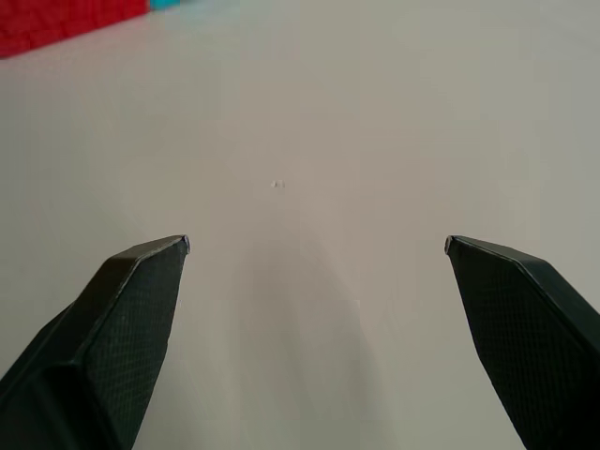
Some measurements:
1. Who is nearer to the camera, the surface at <299, 328> or the surface at <223, 387>?
The surface at <223, 387>.
2. What's the straight distance from the surface at <223, 387> over to the surface at <175, 285>?
About 5.6 centimeters.
3. Quick sanity check: the surface at <130, 366> more than 10 centimeters out from the camera? Write 1 for yes and 0 for no.
0
4. Between the surface at <478, 295> and the surface at <130, 366>, how far is it?
About 7.4 centimeters.
5. Tell me the distance between the surface at <299, 328> and the surface at <517, 425>.
About 9.0 centimeters.
